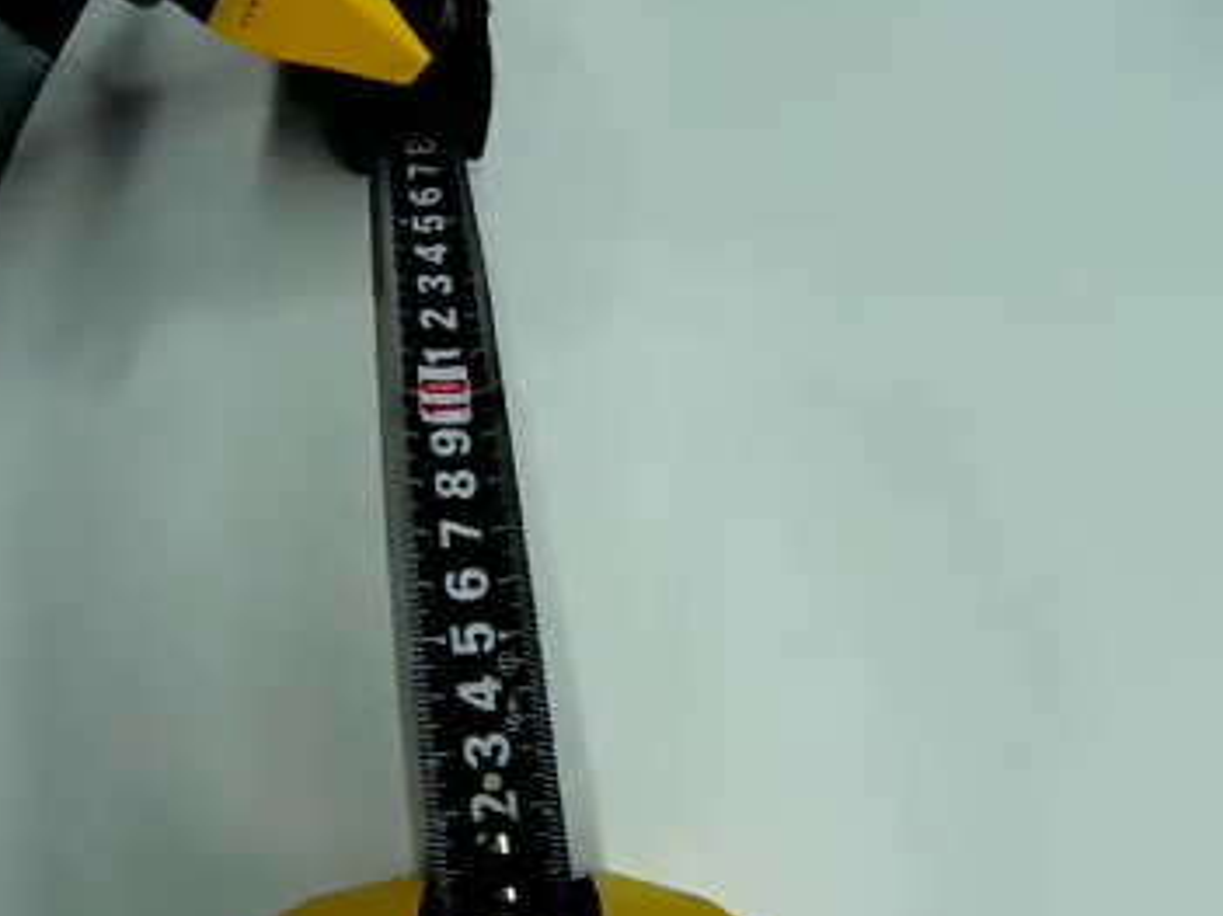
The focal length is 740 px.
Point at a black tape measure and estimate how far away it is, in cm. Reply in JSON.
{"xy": [496, 865], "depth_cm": 10.7}
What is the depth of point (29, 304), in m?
0.180
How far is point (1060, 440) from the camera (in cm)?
15.3
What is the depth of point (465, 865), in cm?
10.7
